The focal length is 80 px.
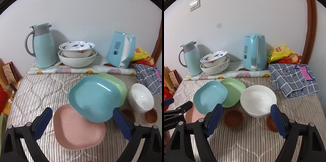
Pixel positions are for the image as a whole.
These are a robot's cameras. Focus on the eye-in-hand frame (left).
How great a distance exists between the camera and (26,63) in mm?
500

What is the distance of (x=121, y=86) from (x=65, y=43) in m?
0.363

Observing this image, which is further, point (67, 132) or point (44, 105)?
point (44, 105)

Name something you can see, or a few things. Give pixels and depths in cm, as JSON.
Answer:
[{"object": "green plate", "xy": [120, 87], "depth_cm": 28.9}, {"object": "blue plate", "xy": [93, 98], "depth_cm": 23.1}, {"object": "pink plate", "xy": [79, 130], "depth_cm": 18.9}]

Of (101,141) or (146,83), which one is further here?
(146,83)

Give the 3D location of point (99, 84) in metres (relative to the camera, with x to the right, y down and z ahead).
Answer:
(0.061, 0.011, 0.253)

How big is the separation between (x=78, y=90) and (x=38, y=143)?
22.5 centimetres

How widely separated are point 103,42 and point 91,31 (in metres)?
0.100

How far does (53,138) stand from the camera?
17.1 cm

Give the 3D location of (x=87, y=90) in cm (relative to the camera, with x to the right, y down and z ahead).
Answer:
(2.3, 3.0, 24.6)

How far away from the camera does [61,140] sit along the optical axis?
0.157m

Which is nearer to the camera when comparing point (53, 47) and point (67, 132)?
point (67, 132)

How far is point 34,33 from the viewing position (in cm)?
26.1

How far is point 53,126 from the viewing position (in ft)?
0.585

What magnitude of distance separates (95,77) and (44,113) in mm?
206

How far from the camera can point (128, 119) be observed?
0.068 meters

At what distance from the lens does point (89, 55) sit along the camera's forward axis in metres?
0.348

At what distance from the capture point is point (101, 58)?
46.7 centimetres
